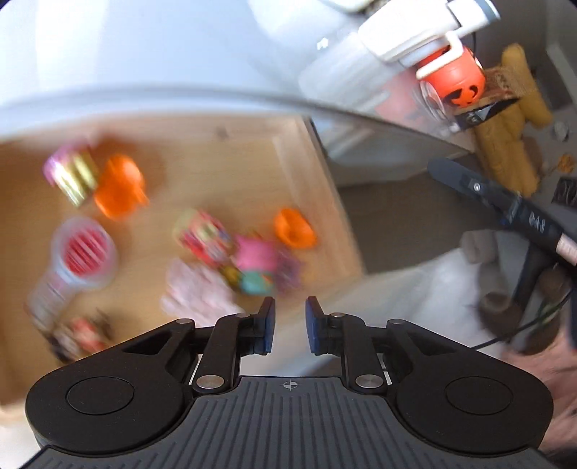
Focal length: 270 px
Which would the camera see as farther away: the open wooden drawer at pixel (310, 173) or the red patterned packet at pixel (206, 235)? the open wooden drawer
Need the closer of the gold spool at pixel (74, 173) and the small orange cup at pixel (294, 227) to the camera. the gold spool
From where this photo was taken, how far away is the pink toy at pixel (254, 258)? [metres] approximately 0.270m
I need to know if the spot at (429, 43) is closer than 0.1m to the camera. no
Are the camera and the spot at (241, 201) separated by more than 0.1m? yes
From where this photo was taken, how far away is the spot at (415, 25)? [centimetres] approximately 23.8cm
